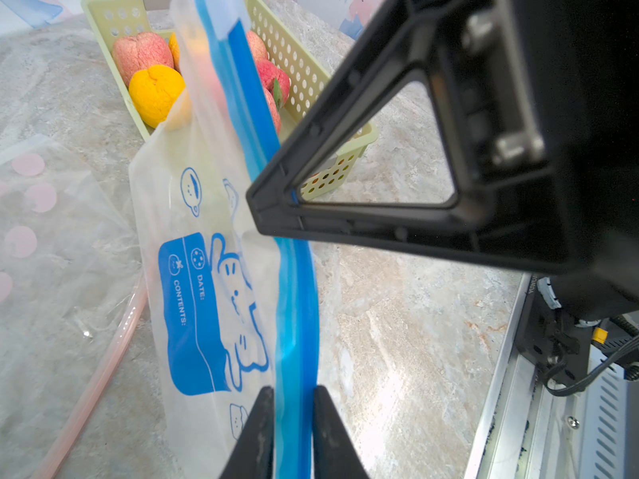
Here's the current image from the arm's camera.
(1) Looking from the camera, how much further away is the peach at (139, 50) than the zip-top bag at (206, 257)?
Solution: Just about 13.5 cm.
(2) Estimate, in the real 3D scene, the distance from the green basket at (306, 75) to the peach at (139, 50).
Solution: Around 19.4 cm.
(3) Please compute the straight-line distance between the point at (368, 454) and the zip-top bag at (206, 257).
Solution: I get 19.8 cm.
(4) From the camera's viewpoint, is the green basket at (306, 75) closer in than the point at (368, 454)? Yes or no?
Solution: No.
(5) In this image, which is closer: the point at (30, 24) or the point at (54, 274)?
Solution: The nearer one is the point at (54, 274).
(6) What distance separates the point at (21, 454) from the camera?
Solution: Roughly 16.0 cm.
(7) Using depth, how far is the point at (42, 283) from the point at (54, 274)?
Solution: Straight line: 1.0 cm.
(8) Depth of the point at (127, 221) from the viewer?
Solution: That's 25.4 cm.
